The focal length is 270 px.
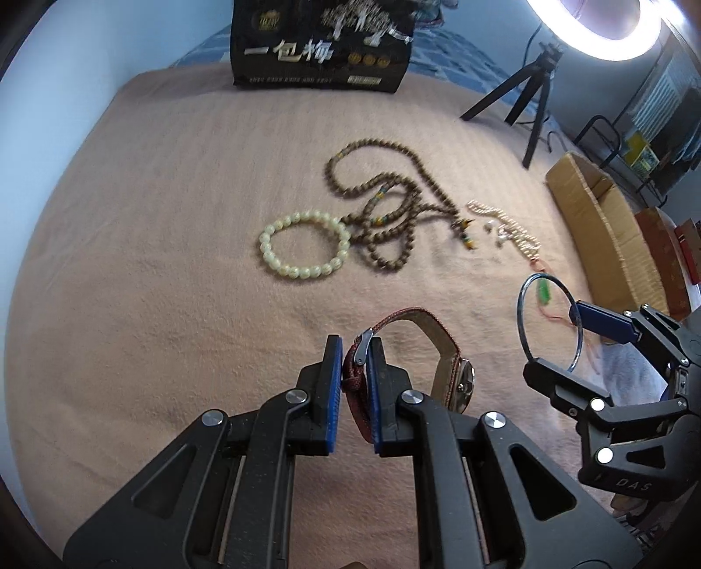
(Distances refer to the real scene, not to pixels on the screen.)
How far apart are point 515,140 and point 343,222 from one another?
0.365m

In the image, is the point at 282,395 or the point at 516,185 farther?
the point at 516,185

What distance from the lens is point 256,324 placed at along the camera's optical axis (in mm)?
163

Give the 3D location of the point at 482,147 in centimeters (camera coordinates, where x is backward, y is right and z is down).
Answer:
(-30.7, 17.9, -17.7)

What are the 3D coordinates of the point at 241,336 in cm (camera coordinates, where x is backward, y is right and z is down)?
(-15.8, -7.0, 3.8)

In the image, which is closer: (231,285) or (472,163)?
(231,285)

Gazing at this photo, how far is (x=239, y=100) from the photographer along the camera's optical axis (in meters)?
0.265

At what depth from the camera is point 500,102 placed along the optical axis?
42.4 cm

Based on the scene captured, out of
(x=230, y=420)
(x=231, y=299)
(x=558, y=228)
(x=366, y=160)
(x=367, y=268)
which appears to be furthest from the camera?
(x=558, y=228)

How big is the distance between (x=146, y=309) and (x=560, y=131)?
906mm

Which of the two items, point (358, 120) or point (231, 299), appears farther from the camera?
point (358, 120)

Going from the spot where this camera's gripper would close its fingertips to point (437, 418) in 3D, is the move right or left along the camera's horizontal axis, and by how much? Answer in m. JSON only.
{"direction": "right", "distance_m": 0.025}

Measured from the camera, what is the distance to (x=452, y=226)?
0.743 feet

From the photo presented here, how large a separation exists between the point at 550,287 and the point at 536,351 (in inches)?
2.96

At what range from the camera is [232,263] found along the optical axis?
17.8 cm

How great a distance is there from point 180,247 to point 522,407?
0.965 feet

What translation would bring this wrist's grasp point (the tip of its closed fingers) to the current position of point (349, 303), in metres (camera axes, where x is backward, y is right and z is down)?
(-0.050, -0.001, -0.016)

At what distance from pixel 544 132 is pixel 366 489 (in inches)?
26.04

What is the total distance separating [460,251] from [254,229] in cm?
16.9

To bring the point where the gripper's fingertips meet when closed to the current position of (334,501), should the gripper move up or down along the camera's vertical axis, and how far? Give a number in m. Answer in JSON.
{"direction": "down", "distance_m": 0.104}

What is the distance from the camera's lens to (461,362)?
0.373 ft

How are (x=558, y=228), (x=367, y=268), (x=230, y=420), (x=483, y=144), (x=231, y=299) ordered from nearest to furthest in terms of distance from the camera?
(x=230, y=420), (x=231, y=299), (x=367, y=268), (x=558, y=228), (x=483, y=144)

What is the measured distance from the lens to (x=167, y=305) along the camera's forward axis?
15.5 cm

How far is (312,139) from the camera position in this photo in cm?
24.8

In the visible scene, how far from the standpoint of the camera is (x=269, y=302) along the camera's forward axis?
171 mm

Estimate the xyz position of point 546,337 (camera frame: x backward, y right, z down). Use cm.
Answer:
(-19.5, 17.7, 5.5)

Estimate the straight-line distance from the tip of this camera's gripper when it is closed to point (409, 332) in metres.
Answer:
0.062
